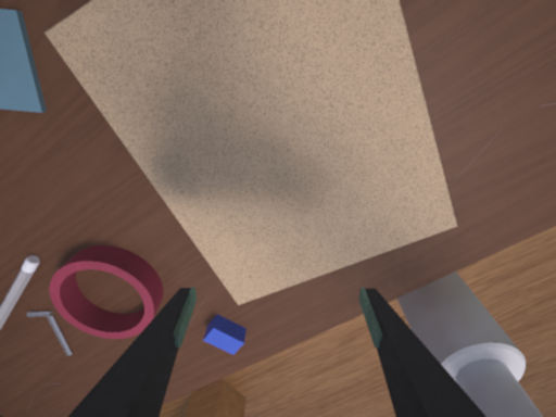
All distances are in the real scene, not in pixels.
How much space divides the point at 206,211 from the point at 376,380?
1.624 metres

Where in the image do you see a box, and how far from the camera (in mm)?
(268, 127), 187 mm

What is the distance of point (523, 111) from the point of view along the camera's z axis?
0.218 meters

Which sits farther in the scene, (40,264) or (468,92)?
(40,264)

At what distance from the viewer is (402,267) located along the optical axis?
28.1 cm

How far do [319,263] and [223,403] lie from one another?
1503mm

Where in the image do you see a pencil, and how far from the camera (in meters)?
(17, 287), 0.288 meters

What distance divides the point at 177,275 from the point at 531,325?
1627 millimetres

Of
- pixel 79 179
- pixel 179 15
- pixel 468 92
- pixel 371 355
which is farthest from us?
pixel 371 355

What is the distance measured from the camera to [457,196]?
0.813 feet

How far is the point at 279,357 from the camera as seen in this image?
1433 millimetres

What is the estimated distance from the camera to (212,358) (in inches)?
13.49

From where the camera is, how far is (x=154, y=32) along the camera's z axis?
16.5 centimetres

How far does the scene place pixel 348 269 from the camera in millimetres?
283

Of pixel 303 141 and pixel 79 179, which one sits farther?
pixel 79 179

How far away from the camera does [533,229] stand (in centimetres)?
26.0

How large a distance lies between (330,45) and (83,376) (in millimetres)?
437

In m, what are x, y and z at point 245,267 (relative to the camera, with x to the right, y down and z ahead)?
(-0.025, 0.046, 0.235)

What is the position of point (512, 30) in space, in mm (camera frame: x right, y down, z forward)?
(151, -115, 196)

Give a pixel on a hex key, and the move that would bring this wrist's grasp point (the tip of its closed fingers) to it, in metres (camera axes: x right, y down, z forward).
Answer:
(54,328), offset (-0.235, 0.086, 0.173)

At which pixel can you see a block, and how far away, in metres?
(225, 335), 0.299 metres
